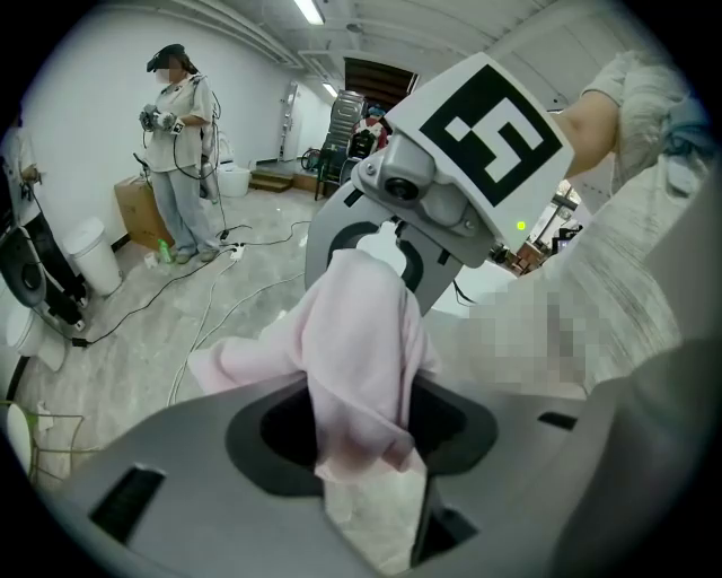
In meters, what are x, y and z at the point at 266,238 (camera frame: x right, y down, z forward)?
(-0.984, -0.507, 1.585)

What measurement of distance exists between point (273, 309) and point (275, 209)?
1736 millimetres

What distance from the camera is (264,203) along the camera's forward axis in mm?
2162

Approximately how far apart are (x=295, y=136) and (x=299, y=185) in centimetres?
220.1

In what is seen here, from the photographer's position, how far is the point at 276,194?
2510 millimetres

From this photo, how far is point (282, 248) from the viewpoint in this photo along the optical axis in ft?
5.040

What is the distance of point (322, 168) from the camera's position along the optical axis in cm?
257.2

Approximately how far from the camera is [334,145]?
251.5cm

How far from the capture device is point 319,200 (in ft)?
9.034

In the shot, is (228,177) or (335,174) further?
(335,174)

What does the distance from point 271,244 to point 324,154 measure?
6.603 feet

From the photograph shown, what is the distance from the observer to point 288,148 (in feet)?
11.621

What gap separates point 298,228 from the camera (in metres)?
1.880

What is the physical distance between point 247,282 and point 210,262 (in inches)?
17.86

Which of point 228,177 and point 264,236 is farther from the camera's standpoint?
point 228,177

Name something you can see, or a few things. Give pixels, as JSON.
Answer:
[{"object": "cloth", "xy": [361, 340]}]

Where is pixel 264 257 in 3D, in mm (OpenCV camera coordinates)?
(-868, -266, 1380)

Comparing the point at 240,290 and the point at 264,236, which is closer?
the point at 240,290
